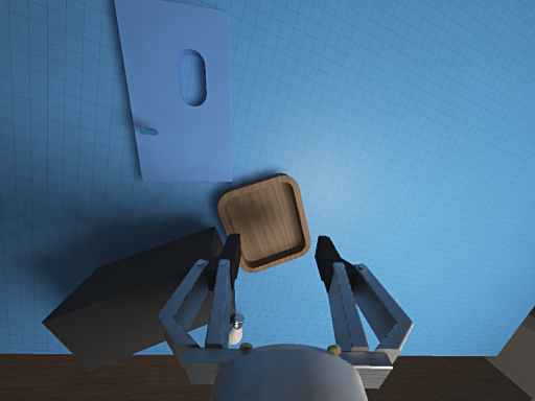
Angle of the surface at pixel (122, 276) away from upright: 0 degrees
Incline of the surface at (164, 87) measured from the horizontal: 0 degrees
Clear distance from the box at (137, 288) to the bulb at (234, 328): 6 cm
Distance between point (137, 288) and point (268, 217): 13 cm
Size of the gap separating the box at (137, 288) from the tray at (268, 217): 1 cm
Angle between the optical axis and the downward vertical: 20 degrees
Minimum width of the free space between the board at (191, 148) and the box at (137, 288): 5 cm
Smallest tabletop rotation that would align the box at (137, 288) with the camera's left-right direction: 17 degrees
